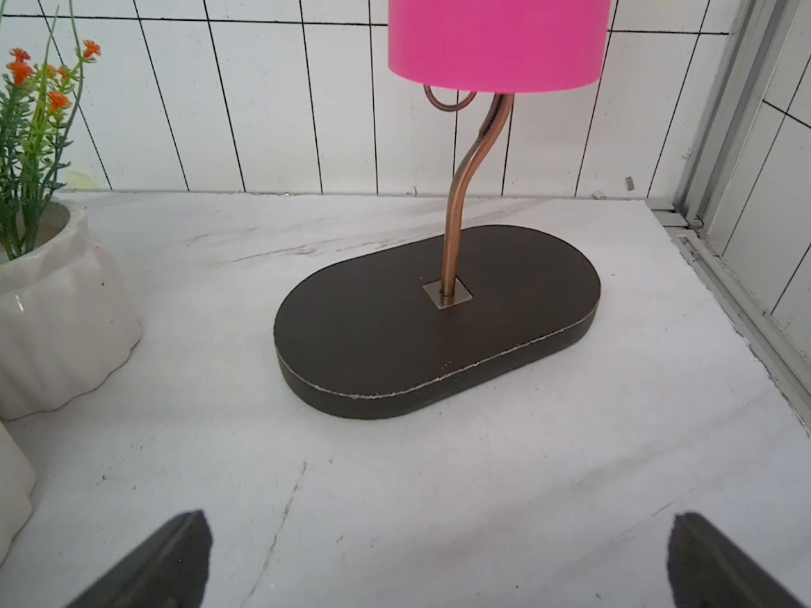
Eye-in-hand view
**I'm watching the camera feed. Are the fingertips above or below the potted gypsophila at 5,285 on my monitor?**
Below

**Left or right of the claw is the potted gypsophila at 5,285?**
Left

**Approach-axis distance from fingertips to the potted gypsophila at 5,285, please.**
12.6 centimeters

